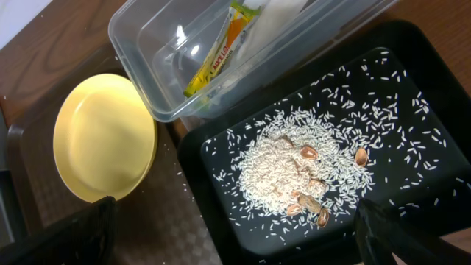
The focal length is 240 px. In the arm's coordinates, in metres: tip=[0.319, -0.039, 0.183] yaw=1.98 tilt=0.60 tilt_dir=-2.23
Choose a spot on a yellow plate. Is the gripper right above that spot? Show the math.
Yellow plate: pixel (105, 129)
Spot straight below the gripper: (286, 177)
Error right in the picture ≈ -0.265 m
Error up in the picture ≈ 0.059 m
Picture right, in the arm's axes = (cos(yaw), sin(yaw)) = (cos(1.98), sin(1.98)) = (-0.398, 0.917)
Picture up, in the arm's axes = (-sin(yaw), cos(yaw)) = (-0.917, -0.398)
Move = error right × picture right + error up × picture up = -0.265 × (-0.398, 0.917) + 0.059 × (-0.917, -0.398) = (0.051, -0.266) m
Goal = tip + move = (0.319, -0.039) + (0.051, -0.266) = (0.370, -0.305) m
Distance to move = √(0.051² + (-0.266)²) = 0.271 m
Lined up (within 0.02 m)? 0.271 ≥ 0.02, so no
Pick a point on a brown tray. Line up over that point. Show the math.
Brown tray: pixel (163, 235)
Spot straight below the gripper: (286, 177)
Error right in the picture ≈ -0.162 m
Error up in the picture ≈ -0.084 m
Picture right, in the arm's axes = (cos(yaw), sin(yaw)) = (cos(1.98), sin(1.98)) = (-0.398, 0.917)
Picture up, in the arm's axes = (-sin(yaw), cos(yaw)) = (-0.917, -0.398)
Move = error right × picture right + error up × picture up = -0.162 × (-0.398, 0.917) + (-0.084) × (-0.917, -0.398) = (0.142, -0.115) m
Goal = tip + move = (0.319, -0.039) + (0.142, -0.115) = (0.461, -0.154) m
Distance to move = √(0.142² + (-0.115)²) = 0.183 m
Lined up before moving (within 0.02 m)? 0.183 ≥ 0.02, so no
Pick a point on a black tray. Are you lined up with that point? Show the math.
Black tray: pixel (398, 36)
Spot straight below the gripper: (286, 177)
Error right in the picture ≈ 0.115 m
Error up in the picture ≈ 0.145 m
Picture right, in the arm's axes = (cos(yaw), sin(yaw)) = (cos(1.98), sin(1.98)) = (-0.398, 0.917)
Picture up, in the arm's axes = (-sin(yaw), cos(yaw)) = (-0.917, -0.398)
Move = error right × picture right + error up × picture up = 0.115 × (-0.398, 0.917) + 0.145 × (-0.917, -0.398) = (-0.179, 0.048) m
Goal = tip + move = (0.319, -0.039) + (-0.179, 0.048) = (0.140, 0.009) m
Distance to move = √((-0.179)² + 0.048²) = 0.185 m
Lined up (within 0.02 m)? 0.185 ≥ 0.02, so no
